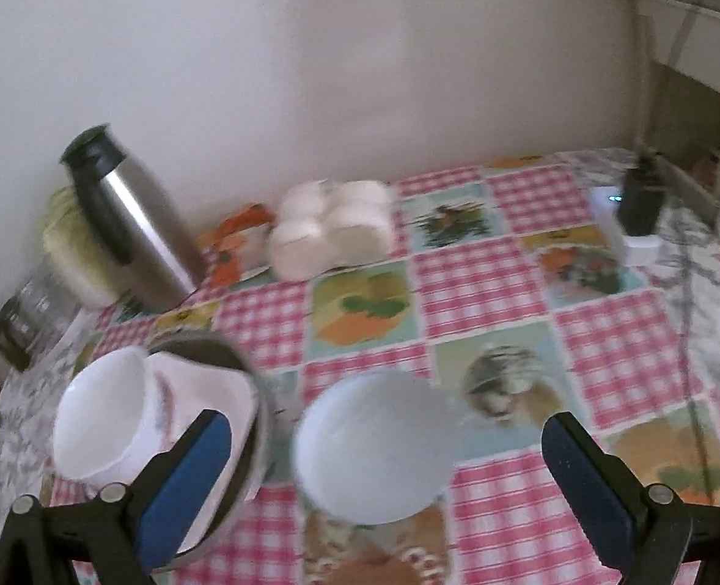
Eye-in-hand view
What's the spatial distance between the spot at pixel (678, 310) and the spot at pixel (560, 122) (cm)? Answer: 37.5 cm.
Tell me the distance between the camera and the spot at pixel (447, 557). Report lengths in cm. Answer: 21.1 cm.
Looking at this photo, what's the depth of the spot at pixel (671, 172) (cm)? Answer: 41.1 cm.
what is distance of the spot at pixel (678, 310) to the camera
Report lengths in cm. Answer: 27.5 cm.
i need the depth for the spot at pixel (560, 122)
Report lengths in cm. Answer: 50.4 cm.
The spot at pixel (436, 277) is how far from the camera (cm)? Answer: 39.5 cm.
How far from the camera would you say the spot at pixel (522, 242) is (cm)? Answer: 39.8 cm.
